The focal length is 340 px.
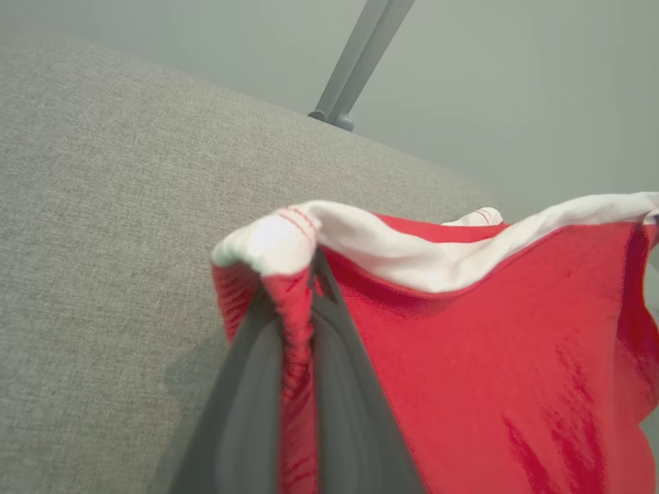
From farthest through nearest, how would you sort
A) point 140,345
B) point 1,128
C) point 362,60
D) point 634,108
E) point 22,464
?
point 634,108
point 362,60
point 1,128
point 140,345
point 22,464

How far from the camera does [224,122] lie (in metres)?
0.226

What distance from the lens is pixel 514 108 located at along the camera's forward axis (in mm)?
684

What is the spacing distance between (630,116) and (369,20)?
585 mm

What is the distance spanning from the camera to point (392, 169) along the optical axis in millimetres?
291

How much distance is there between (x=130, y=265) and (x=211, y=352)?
51mm

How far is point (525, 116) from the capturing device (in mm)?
702

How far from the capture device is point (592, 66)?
2.043 feet

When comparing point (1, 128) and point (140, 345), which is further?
point (1, 128)

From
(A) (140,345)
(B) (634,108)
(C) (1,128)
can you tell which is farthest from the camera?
(B) (634,108)

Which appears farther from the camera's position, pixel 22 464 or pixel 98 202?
pixel 98 202

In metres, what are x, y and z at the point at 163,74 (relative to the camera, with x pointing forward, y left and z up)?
(0.229, 0.122, 0.128)

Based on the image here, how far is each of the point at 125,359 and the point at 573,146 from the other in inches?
36.56

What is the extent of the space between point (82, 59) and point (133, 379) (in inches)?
8.55

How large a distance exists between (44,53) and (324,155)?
20.0 centimetres

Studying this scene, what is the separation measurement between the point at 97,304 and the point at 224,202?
0.271 ft

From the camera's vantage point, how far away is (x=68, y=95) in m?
0.174

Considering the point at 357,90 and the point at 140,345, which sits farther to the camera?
the point at 357,90

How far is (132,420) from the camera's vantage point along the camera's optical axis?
106mm

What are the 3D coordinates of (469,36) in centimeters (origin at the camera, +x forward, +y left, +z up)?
(56.3, -23.0, 34.7)

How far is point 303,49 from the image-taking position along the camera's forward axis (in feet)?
1.767

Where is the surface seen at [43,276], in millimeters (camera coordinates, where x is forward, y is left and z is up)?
(115, 110, -12)

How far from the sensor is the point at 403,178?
0.289 metres
